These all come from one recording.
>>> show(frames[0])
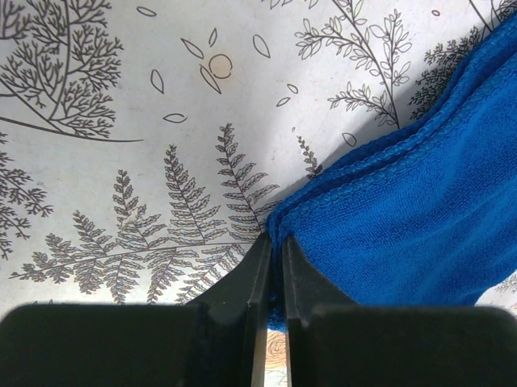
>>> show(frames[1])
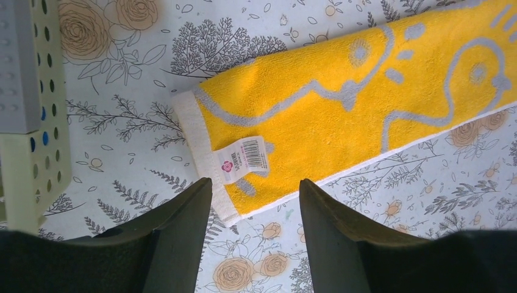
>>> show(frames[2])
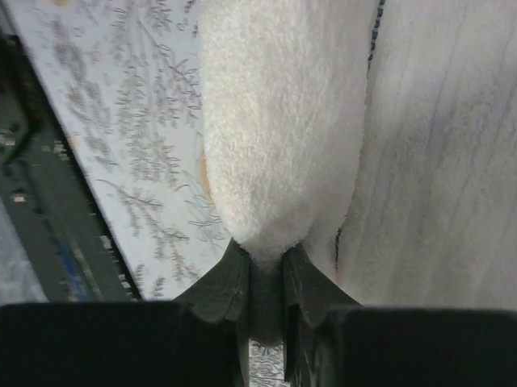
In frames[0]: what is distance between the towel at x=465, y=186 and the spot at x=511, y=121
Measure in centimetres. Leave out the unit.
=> 3
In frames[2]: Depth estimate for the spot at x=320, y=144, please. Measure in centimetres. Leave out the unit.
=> 11
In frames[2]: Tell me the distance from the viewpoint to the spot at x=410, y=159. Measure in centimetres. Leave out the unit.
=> 13
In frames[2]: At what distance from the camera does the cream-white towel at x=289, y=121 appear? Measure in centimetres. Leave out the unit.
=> 11
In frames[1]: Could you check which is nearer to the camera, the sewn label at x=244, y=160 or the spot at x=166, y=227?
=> spot at x=166, y=227
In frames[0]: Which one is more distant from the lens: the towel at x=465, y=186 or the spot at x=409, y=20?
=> towel at x=465, y=186
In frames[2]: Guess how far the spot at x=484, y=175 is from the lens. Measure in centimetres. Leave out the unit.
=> 12
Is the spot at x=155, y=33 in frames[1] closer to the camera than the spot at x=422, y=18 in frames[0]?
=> nope
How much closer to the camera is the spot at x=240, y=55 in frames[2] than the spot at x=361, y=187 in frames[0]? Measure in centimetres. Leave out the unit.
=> 3
